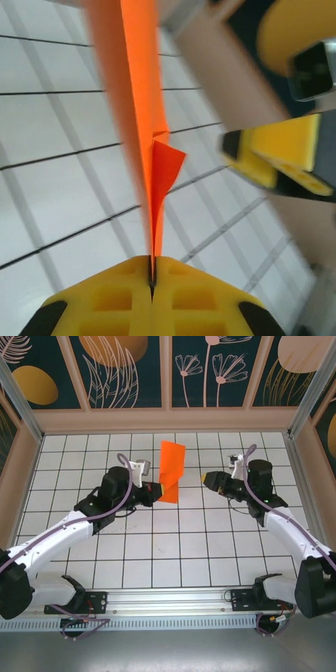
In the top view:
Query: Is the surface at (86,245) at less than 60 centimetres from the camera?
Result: yes
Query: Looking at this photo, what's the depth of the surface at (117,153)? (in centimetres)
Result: ~41.5 centimetres
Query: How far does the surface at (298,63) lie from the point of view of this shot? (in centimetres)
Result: ~25.0 centimetres
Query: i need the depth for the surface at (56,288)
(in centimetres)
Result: ~27.5 centimetres
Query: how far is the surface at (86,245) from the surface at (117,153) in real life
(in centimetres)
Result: ~15.0 centimetres
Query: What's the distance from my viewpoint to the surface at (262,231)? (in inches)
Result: ~22.6 inches
